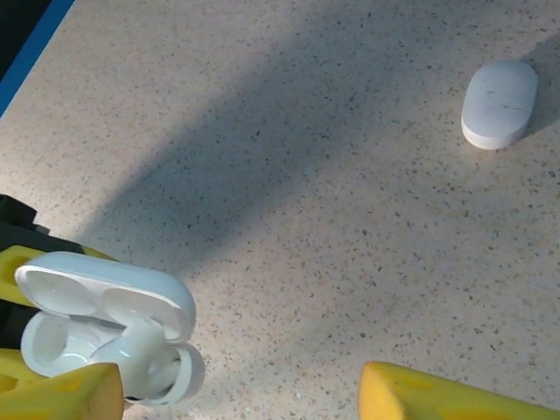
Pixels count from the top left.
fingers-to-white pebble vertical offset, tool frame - Up 2.2 cm
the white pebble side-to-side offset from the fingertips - Right 17.3 cm
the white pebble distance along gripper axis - 21.6 cm
